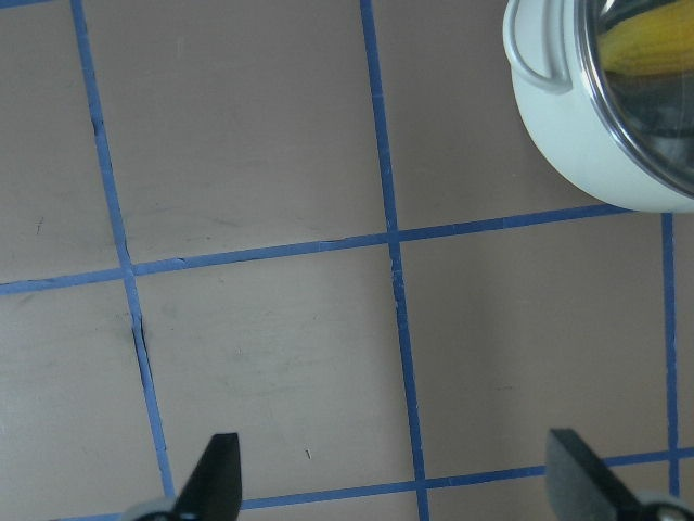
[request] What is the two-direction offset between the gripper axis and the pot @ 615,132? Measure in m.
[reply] 0.145 metres to the right, 0.119 metres up
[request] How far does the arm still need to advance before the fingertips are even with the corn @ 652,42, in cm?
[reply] 20.8 centimetres
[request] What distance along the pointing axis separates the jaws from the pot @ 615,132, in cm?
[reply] 14.9 centimetres
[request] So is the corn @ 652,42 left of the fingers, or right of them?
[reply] right
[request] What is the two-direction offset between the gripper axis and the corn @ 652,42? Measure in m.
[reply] 0.199 metres to the right, 0.190 metres up
